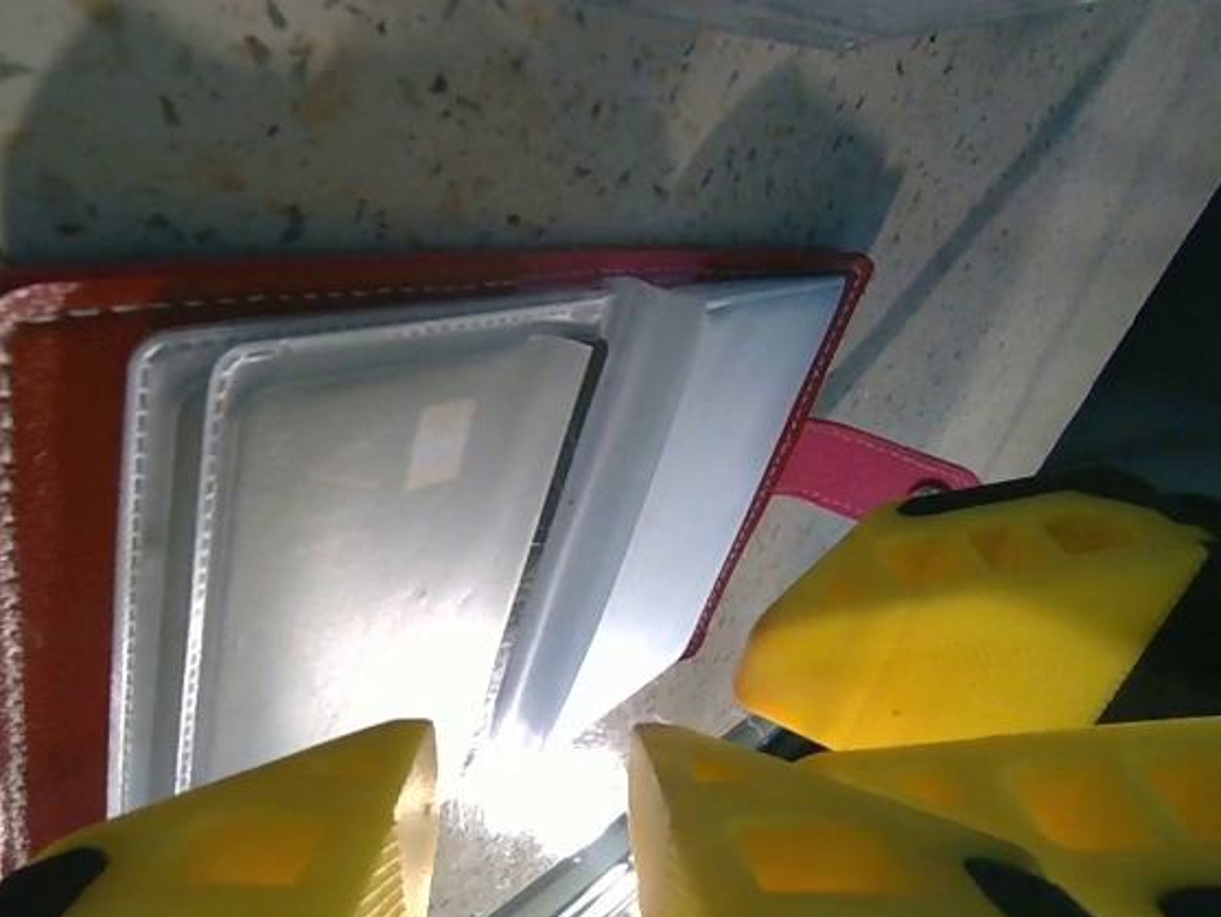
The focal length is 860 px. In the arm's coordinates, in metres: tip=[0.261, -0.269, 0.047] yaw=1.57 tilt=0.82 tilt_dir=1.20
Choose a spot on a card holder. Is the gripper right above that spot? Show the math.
Card holder: at (42, 480)
Spot straight below the gripper: (376, 617)
Error right in the picture: about -0.026 m
Error up in the picture: about 0.040 m
Picture right, in the arm's axes = (cos(yaw), sin(yaw)) = (cos(1.57), sin(1.57)) = (0.001, 1.000)
Picture up, in the arm's axes = (-sin(yaw), cos(yaw)) = (-1.000, 0.001)
Move = error right * picture right + error up * picture up = -0.026 * (0.001, 1.000) + 0.040 * (-1.000, 0.001) = (-0.040, -0.026) m
New position = tip + move = (0.261, -0.269) + (-0.040, -0.026) = (0.221, -0.295) m
Length of the move = sqrt((-0.040)^2 + (-0.026)^2) = 0.048 m
Lined up (within 0.02 m)? 0.048 >= 0.02, so no
